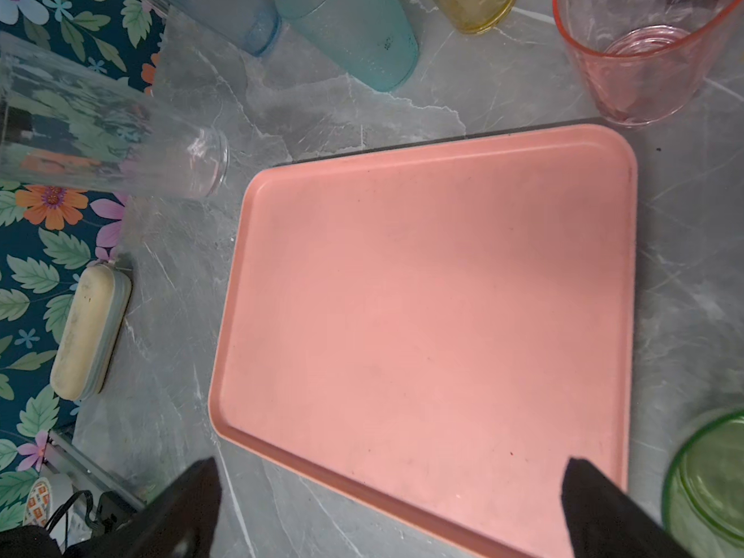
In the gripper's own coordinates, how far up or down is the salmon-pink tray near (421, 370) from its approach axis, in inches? It's 4.5 in down in the gripper's frame.
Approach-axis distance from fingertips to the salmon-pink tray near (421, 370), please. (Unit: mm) About 170 mm, forward only.
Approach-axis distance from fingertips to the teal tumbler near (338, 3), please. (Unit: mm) About 250 mm, forward only.
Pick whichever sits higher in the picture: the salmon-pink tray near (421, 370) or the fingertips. The salmon-pink tray near (421, 370) is higher in the picture.
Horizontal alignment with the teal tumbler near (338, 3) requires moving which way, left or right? The answer is left.
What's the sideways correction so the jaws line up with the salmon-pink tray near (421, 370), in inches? About 1.2 in to the right.
